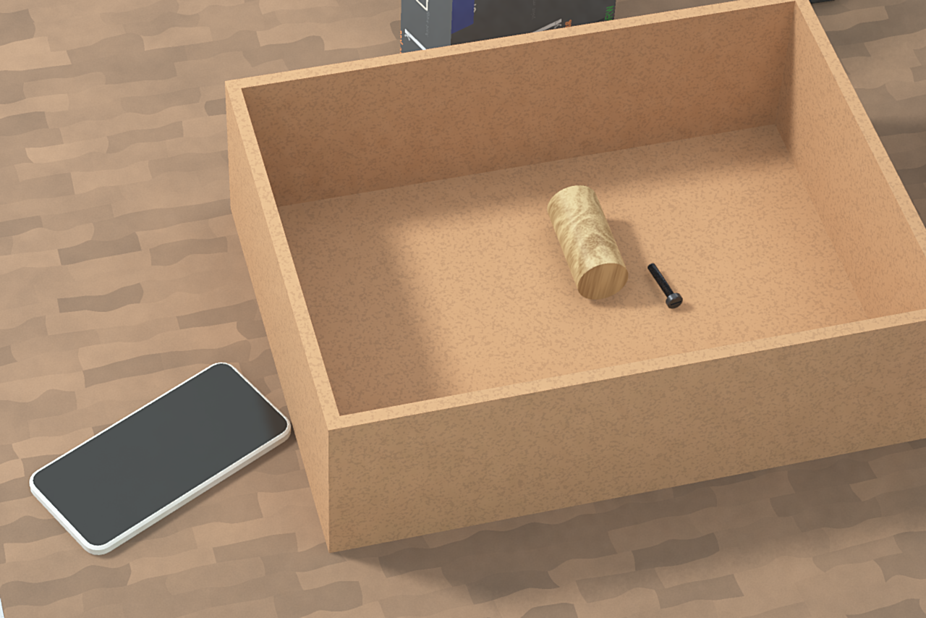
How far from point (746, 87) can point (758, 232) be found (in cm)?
10.8

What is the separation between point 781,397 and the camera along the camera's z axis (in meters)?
1.669

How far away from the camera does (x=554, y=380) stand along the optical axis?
1.607 m

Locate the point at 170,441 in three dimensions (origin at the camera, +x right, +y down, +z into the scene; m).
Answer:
(-0.184, 0.084, 1.709)

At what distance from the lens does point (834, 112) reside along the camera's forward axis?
179.9cm

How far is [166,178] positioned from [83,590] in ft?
1.146

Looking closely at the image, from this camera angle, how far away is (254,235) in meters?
1.756

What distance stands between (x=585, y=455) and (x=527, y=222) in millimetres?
245

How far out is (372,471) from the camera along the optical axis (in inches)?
63.64

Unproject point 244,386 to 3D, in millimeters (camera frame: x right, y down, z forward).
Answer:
(-140, 50, 1741)

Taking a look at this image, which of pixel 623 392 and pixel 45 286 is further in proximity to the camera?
pixel 45 286

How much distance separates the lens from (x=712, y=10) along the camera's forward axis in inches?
71.95

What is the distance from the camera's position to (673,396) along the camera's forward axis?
1.639 meters

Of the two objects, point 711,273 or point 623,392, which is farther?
point 711,273

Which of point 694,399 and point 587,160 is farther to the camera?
point 587,160

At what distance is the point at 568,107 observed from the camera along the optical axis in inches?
73.09

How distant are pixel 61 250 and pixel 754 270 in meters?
0.467
